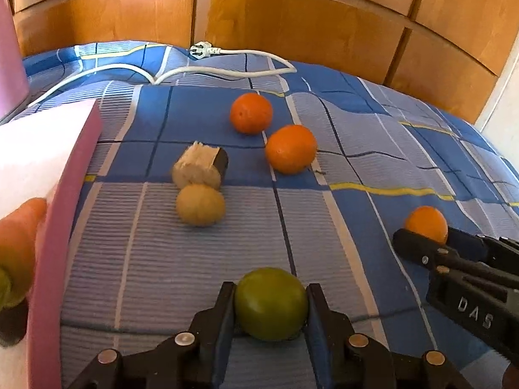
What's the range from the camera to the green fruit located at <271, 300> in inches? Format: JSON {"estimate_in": 4}
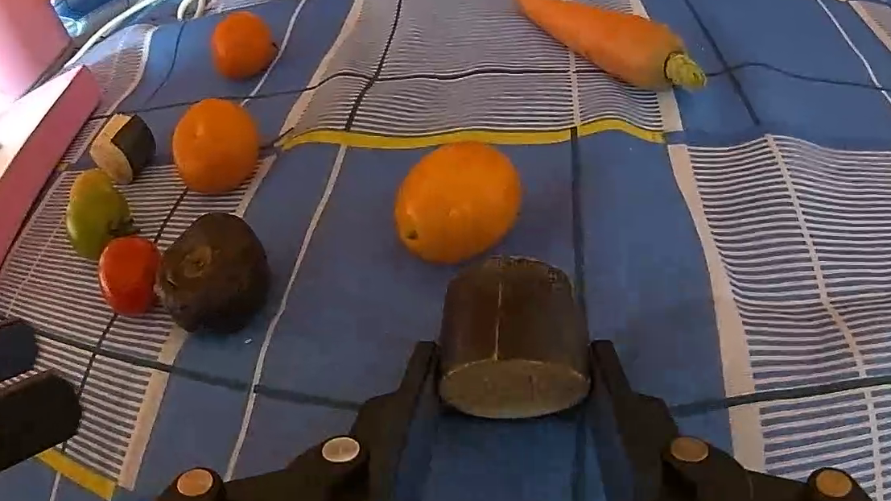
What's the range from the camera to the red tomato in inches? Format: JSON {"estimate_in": 5}
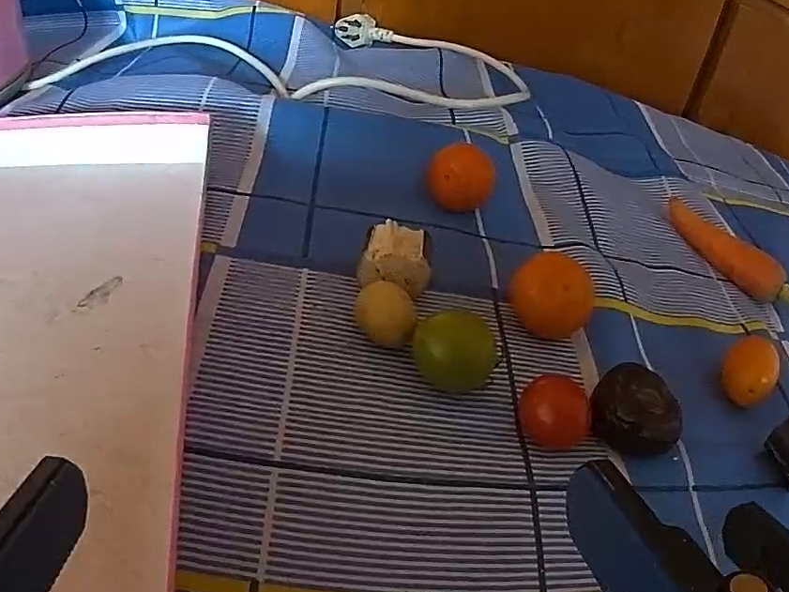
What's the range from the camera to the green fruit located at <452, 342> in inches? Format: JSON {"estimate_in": 8}
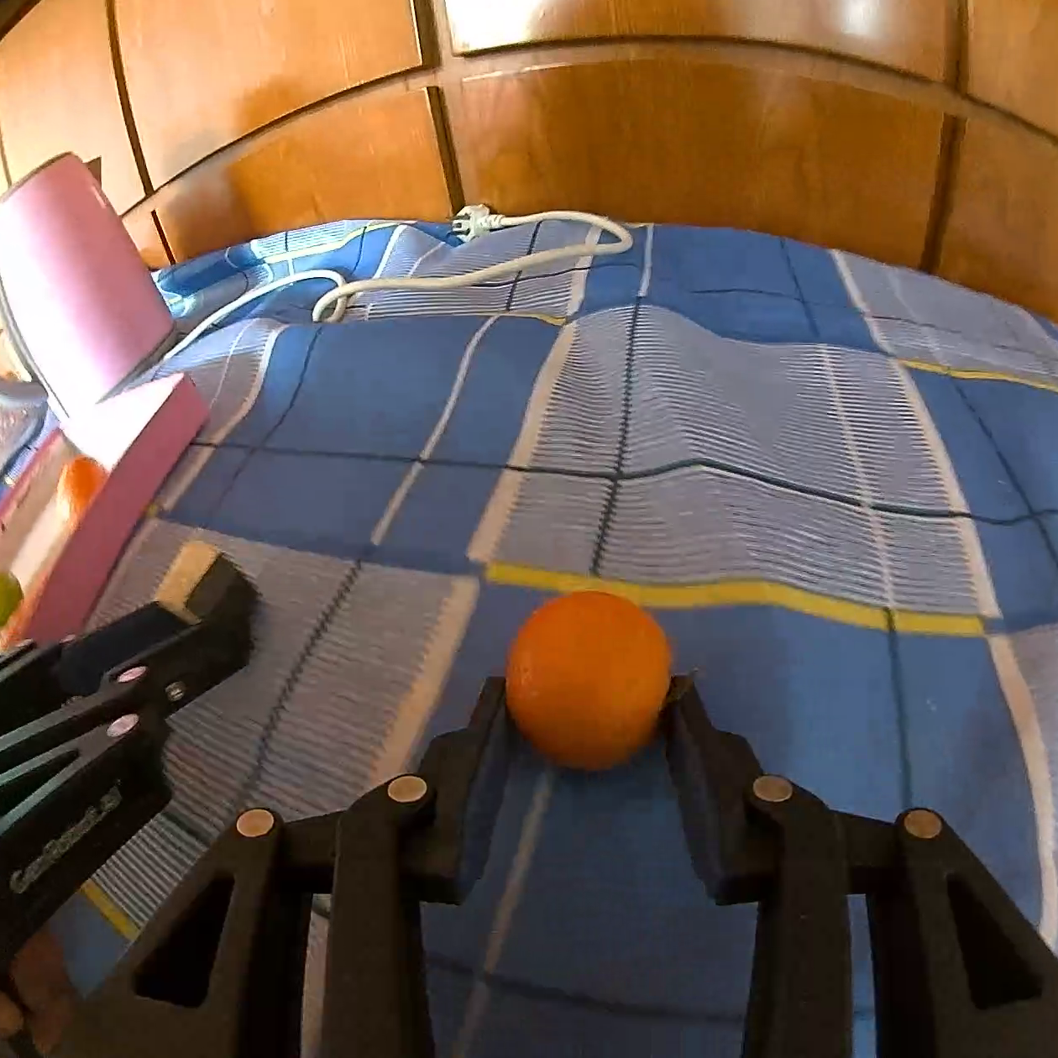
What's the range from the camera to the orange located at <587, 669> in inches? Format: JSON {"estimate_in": 4}
